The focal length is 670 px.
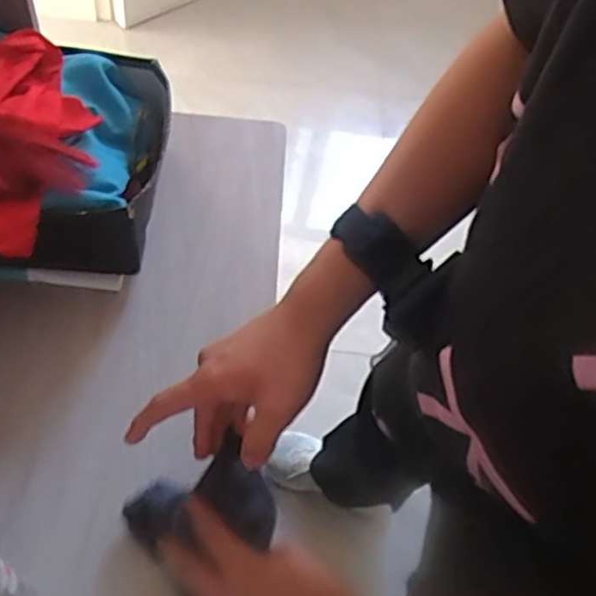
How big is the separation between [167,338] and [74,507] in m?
0.171

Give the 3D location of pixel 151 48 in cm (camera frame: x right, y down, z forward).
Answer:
(-44.5, -75.7, 195.9)

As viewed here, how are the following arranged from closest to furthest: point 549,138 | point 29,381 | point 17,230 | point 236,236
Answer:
point 549,138 < point 17,230 < point 29,381 < point 236,236

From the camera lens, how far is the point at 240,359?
17.72 inches

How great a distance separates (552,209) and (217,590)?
33.1 centimetres

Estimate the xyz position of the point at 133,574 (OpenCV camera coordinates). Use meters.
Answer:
(-0.132, 0.219, 0.535)

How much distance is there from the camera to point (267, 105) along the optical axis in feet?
7.534

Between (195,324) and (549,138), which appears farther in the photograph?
(195,324)

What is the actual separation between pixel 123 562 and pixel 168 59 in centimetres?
178.7

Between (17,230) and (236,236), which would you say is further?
(236,236)

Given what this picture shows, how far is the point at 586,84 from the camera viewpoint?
1.332 feet

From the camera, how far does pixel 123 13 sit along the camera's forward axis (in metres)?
1.848

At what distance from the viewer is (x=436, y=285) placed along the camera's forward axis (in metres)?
0.454

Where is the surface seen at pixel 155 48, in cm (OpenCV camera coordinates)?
(-43.4, -75.6, 196.0)

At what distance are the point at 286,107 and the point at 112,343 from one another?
187.0cm

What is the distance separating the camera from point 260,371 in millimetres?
445

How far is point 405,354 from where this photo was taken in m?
0.876

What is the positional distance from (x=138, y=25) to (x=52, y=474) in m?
1.665

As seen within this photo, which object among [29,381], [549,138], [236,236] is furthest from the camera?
[236,236]

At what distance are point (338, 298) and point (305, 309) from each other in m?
0.023

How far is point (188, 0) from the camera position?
6.426 feet

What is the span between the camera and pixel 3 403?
1.924 ft

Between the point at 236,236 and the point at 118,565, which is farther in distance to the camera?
the point at 236,236
